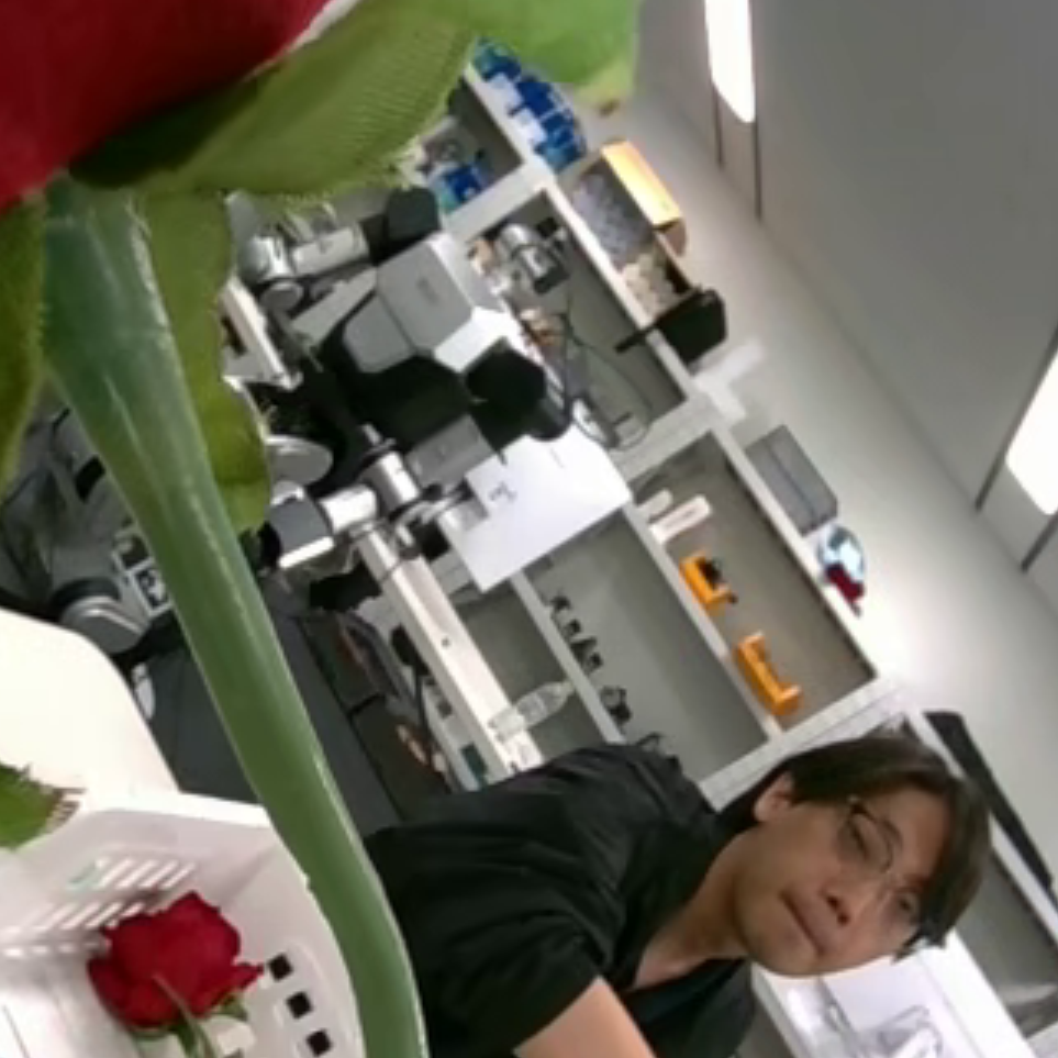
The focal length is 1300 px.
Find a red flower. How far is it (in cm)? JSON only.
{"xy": [176, 960], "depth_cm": 69.1}
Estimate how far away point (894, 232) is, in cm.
480.4
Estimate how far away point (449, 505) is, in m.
3.033
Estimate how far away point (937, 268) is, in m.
4.653
